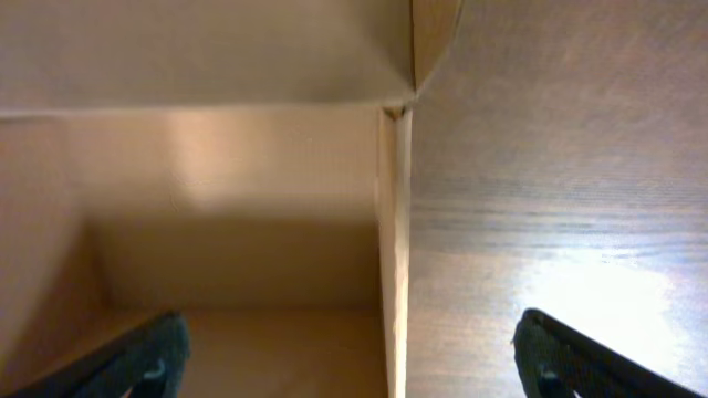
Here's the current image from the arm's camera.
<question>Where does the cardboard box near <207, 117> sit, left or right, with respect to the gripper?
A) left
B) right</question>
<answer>A</answer>
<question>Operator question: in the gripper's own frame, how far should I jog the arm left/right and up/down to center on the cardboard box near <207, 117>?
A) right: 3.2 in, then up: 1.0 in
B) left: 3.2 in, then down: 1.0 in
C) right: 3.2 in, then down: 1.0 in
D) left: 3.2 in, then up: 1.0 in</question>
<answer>D</answer>
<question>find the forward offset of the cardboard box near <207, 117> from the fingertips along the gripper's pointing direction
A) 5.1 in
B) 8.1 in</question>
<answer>A</answer>
